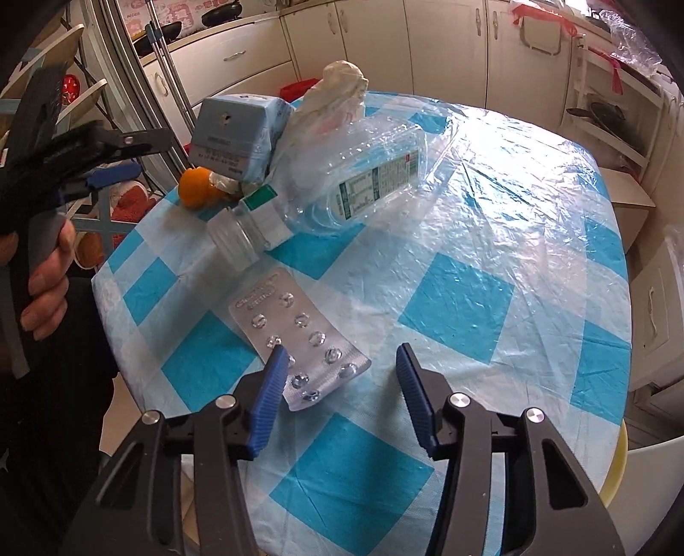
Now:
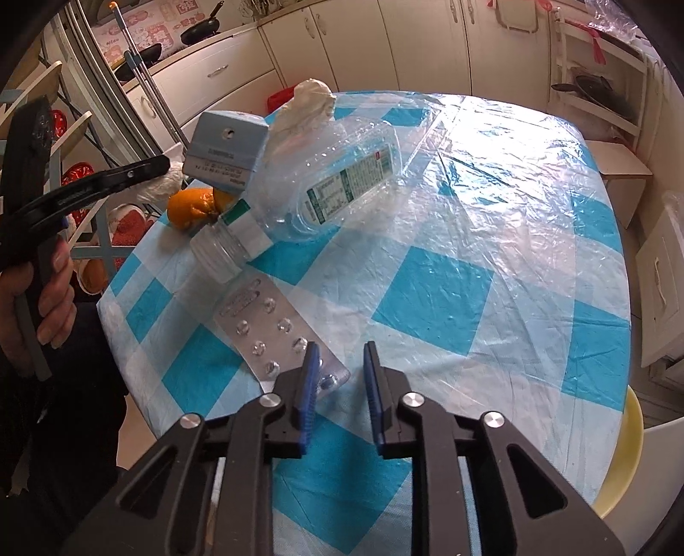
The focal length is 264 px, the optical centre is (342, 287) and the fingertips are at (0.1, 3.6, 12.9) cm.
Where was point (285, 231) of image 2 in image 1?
[304, 223]
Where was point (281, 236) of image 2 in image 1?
[300, 228]
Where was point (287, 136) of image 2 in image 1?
[316, 118]
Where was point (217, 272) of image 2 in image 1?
[234, 258]
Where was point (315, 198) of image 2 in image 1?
[345, 192]
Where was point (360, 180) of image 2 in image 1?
[388, 180]
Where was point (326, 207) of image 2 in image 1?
[354, 202]
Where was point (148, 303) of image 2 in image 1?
[150, 284]
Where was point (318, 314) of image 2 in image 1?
[342, 312]
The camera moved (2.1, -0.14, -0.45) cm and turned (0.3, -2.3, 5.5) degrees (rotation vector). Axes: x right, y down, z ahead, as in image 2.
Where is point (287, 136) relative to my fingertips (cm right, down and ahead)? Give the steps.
In image 1: (316, 118)
Lens distortion: too large to triangulate
Depth by eye ~ 16.1 cm
Right of the camera ~ -3.9 cm
Down from the camera ~ -10.6 cm
From the fingertips = (right, down, depth) - fingertips = (-3.9, -10.6, 16.1) - (0.1, 3.6, 12.9) = (-4.0, -14.2, 3.2) cm
Between the fingers? no
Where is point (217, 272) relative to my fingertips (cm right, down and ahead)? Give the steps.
In image 1: (234, 258)
Lens distortion: too large to triangulate
Depth by eye ~ 15.5 cm
Right of the camera ~ -8.0 cm
Down from the camera ~ -1.0 cm
From the fingertips = (right, down, depth) - fingertips = (-8.0, -1.0, 15.5) - (0.1, 3.6, 12.9) = (-8.1, -4.6, 2.6) cm
Between the fingers? no
